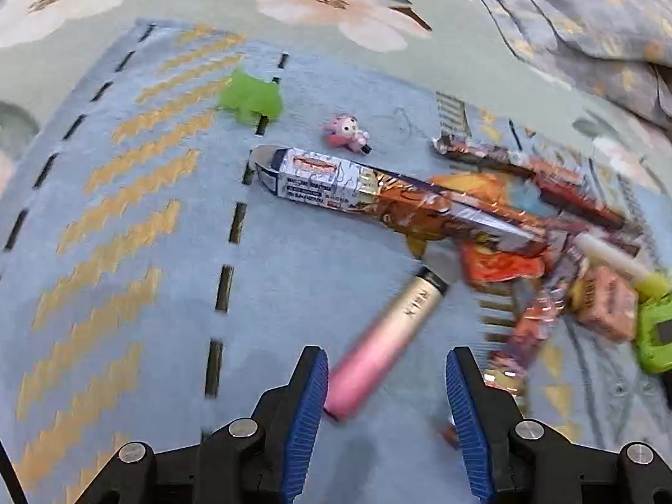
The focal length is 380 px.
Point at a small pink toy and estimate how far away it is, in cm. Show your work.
Pixel: (344, 131)
Edges: (323, 126), (368, 137)
Span in pixels = sqrt((368 - 323)**2 + (137 - 126)**2) = 46 px
Actual span ~ 3.0 cm
Depth = focal length * actual span / span in pixels = 380 * 3.0 / 46 = 24.8 cm
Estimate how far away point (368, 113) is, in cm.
27.0
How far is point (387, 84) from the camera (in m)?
0.30
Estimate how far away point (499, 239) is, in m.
0.21
